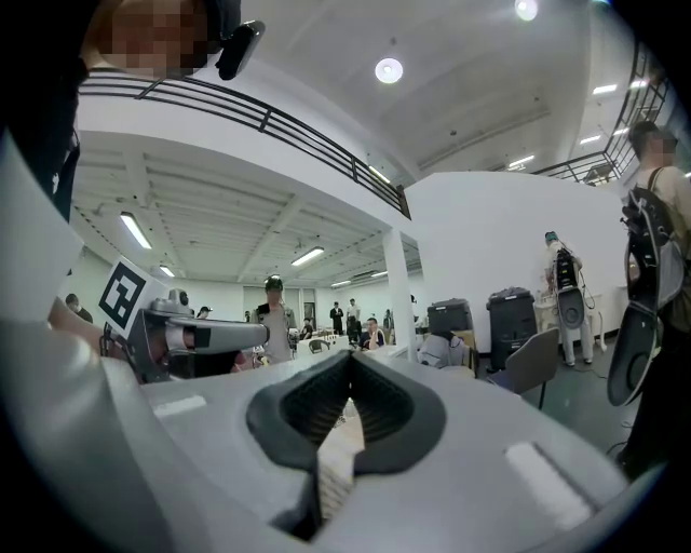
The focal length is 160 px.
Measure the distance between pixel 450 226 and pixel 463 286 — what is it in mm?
1099

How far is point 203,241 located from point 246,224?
3.706 ft

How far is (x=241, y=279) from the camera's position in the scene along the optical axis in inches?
171.84

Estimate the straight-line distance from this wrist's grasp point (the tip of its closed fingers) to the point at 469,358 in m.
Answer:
1.72

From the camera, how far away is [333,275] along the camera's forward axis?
558.9 cm

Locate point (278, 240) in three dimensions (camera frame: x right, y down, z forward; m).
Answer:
(-1.406, -0.547, 2.940)

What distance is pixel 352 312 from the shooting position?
18.410ft

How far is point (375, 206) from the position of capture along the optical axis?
2.25m

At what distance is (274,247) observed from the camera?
10.519 ft

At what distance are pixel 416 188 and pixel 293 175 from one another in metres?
2.84

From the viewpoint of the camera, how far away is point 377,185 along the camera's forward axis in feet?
9.91

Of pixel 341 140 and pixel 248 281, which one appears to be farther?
pixel 248 281

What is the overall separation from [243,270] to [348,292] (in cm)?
366.8

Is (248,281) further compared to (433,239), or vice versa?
(248,281)

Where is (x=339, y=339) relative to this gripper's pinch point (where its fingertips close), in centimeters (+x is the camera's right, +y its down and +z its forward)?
(-31.3, 203.6, 436.6)

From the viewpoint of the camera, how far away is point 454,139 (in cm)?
397.2

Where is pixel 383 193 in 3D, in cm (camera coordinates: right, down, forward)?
(66.4, -148.7, 300.3)

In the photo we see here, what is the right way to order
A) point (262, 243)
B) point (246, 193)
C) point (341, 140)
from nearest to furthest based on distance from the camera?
point (246, 193)
point (262, 243)
point (341, 140)

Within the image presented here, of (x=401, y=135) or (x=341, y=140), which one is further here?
(x=401, y=135)

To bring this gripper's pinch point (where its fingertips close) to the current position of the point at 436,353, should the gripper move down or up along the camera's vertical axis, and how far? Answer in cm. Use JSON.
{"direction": "down", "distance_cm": 80.9}

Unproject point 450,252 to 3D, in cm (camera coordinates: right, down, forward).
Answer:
(175.8, -28.5, 255.0)

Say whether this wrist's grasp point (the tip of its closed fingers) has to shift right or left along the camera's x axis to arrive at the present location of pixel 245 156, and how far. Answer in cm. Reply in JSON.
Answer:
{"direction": "left", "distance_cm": 88.1}

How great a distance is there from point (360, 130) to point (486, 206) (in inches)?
126.48

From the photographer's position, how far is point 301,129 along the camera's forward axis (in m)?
1.94

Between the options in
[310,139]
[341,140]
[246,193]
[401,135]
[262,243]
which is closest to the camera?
[246,193]

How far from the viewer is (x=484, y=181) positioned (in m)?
2.19

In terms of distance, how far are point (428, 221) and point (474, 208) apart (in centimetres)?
89.4
